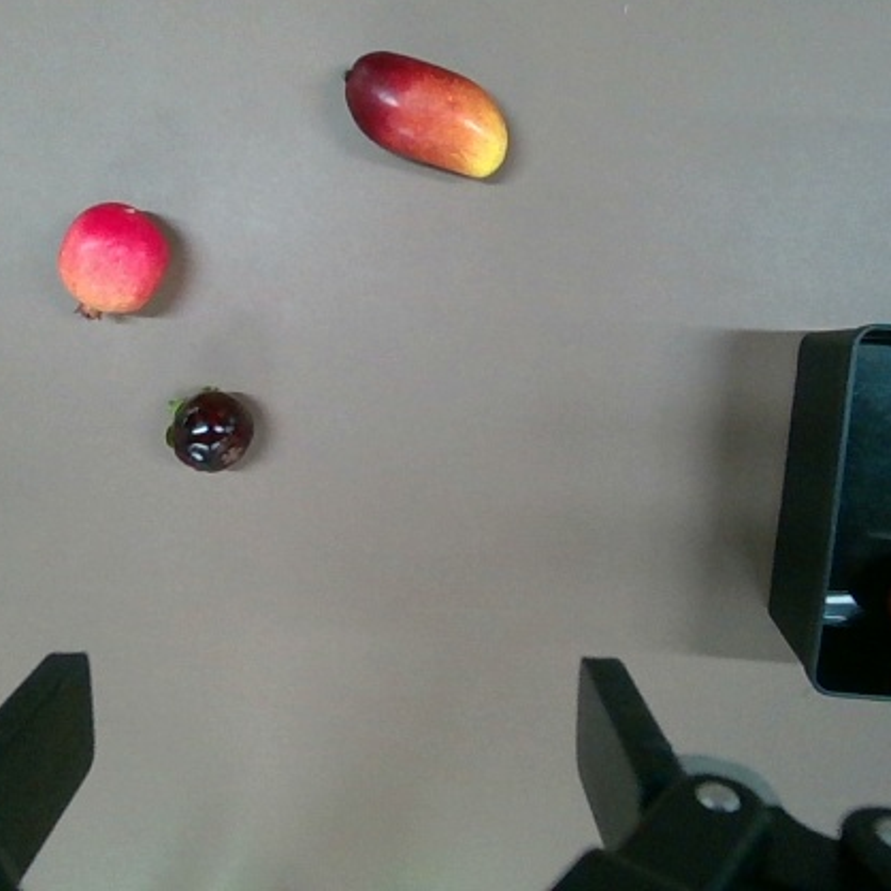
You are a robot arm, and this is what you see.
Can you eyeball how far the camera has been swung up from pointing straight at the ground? ~11°
